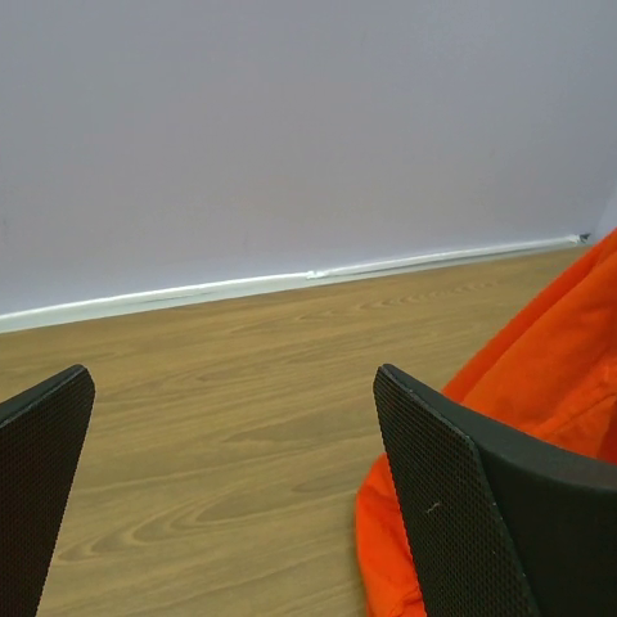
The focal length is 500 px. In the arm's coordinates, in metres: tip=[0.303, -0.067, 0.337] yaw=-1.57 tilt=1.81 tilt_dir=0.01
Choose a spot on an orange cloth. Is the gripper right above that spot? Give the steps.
Orange cloth: at (566, 373)
Where the gripper would land: below the picture
Error right in the picture ≈ 0.188 m
Error up in the picture ≈ 0.095 m
Picture right, in the arm's axes = (cos(yaw), sin(yaw)) = (cos(-1.57), sin(-1.57)) = (0.001, -1.000)
Picture up, in the arm's axes = (-sin(yaw), cos(yaw)) = (1.000, 0.001)
Move = error right × picture right + error up × picture up = 0.188 × (0.001, -1.000) + 0.095 × (1.000, 0.001) = (0.095, -0.188) m
New position = tip + move = (0.303, -0.067) + (0.095, -0.188) = (0.398, -0.255) m
Distance to move = √(0.095² + (-0.188)²) = 0.211 m
Lined up (within 0.02 m)? 0.211 ≥ 0.02, so no
